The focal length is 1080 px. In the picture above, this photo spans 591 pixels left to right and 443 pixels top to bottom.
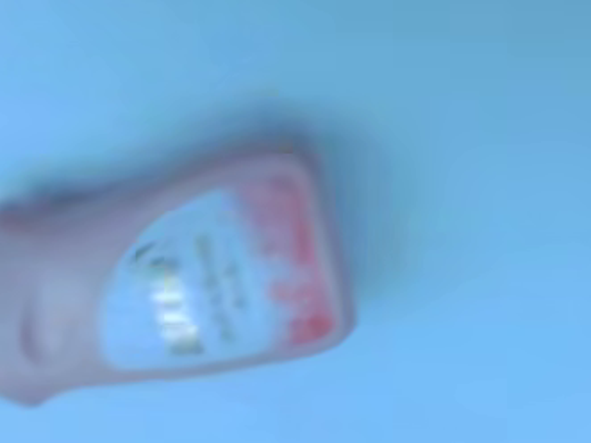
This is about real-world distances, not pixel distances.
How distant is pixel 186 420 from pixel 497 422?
0.284 feet

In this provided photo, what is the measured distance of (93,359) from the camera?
26.4cm

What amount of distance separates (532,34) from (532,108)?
19 mm

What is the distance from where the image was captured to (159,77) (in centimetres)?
28.1

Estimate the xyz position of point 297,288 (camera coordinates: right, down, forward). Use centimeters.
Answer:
(0.0, 1.6, 25.9)

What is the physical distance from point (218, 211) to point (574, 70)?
0.10 m

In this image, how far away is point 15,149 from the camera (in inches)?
11.12

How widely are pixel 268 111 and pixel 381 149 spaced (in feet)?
0.10

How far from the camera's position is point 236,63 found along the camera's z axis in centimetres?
28.2

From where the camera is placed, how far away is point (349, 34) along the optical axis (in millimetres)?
282

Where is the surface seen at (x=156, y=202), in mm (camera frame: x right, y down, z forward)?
(-34, -5, 261)

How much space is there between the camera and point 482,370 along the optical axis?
30.4cm

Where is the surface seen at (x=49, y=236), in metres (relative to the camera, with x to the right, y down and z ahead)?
(-0.061, 0.004, 0.268)

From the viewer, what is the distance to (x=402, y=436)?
0.31 meters

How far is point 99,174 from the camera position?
0.28 m

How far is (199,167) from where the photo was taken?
0.27 meters
